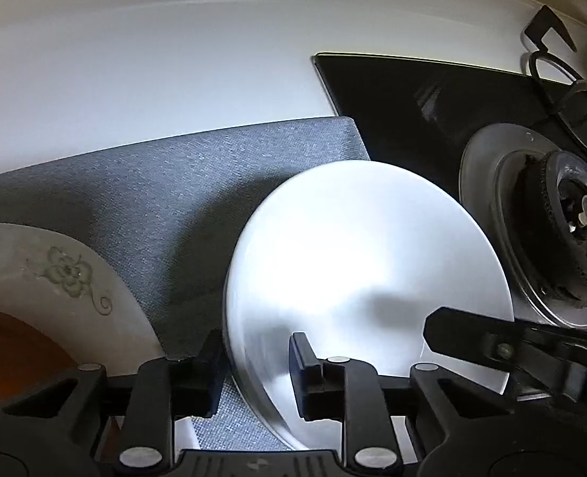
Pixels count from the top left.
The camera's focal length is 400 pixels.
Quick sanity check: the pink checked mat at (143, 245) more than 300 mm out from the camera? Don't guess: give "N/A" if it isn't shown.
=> N/A
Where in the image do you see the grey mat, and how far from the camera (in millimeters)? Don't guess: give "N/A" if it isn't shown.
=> (156, 188), 199 mm
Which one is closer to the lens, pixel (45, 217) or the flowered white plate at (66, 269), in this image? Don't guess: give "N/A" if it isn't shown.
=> the flowered white plate at (66, 269)
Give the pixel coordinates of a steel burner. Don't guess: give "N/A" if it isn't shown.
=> (572, 221)
